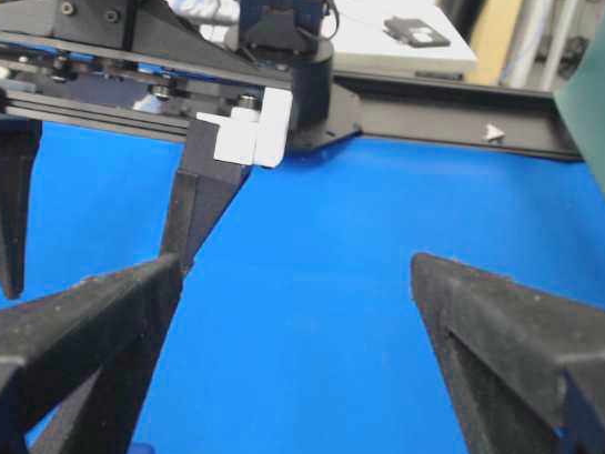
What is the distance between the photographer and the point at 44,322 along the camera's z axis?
0.105 meters

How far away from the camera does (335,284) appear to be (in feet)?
1.966

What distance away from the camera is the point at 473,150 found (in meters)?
0.803

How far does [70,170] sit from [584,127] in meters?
0.582

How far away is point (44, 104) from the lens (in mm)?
277

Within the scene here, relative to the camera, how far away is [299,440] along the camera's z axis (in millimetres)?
468

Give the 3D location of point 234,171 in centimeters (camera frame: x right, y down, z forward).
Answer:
(-2.5, -2.1, 27.2)

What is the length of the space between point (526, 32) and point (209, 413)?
7.728 ft

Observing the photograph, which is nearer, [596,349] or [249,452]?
[596,349]

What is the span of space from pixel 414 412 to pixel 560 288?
210 millimetres

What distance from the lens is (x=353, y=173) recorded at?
73.8 centimetres

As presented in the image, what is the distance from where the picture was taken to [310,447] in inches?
18.28

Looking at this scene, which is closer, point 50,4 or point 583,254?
point 50,4

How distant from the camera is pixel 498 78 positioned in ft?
8.477

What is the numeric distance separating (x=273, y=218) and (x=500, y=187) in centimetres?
24.9

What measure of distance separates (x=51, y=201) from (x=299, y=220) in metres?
0.221

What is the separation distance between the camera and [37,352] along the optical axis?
9.5cm

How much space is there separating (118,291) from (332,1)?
663mm

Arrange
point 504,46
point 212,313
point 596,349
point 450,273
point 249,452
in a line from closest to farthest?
point 596,349
point 450,273
point 249,452
point 212,313
point 504,46

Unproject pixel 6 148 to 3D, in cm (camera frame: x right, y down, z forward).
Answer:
(-11.8, -3.1, 28.9)

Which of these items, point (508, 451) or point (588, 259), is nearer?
point (508, 451)

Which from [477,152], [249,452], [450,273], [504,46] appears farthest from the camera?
[504,46]

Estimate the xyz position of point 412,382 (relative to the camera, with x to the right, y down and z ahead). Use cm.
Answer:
(8.0, 11.3, 52.2)
